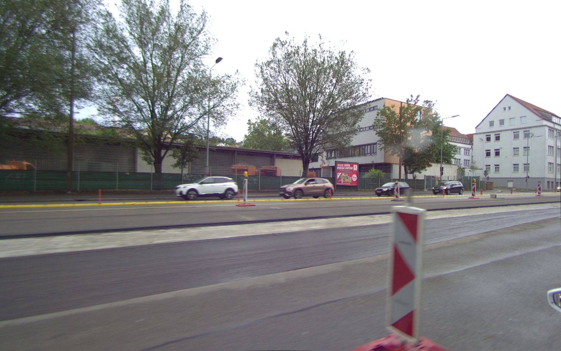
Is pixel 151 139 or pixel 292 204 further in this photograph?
pixel 151 139

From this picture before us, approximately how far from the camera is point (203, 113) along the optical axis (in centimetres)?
2338

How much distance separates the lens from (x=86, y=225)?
765 centimetres

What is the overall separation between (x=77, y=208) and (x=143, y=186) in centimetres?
1347

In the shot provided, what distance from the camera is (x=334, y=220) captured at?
33.2ft

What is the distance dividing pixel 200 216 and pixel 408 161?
38.6 m

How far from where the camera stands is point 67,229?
23.4ft

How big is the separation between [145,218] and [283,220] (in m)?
4.33

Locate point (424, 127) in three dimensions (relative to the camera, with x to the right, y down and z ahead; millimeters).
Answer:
(20888, -7108, 42229)

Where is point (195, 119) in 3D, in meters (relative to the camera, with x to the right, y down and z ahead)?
(-6.88, -4.38, 22.62)

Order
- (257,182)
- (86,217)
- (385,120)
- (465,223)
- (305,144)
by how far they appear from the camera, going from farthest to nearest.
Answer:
(385,120), (305,144), (257,182), (465,223), (86,217)

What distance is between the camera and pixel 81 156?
101ft

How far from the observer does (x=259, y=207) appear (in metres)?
11.8

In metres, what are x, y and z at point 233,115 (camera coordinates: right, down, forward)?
(-4.30, -5.23, 25.19)

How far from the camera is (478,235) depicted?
786cm

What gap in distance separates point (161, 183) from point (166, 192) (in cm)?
142

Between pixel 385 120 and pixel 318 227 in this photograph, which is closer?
pixel 318 227

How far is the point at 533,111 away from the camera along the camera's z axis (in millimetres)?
66537

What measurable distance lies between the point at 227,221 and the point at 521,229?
359 inches

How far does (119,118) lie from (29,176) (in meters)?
7.85

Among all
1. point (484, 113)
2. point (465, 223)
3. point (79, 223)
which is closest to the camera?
point (79, 223)

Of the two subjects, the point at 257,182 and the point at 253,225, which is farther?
the point at 257,182

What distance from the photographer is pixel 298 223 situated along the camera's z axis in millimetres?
9424
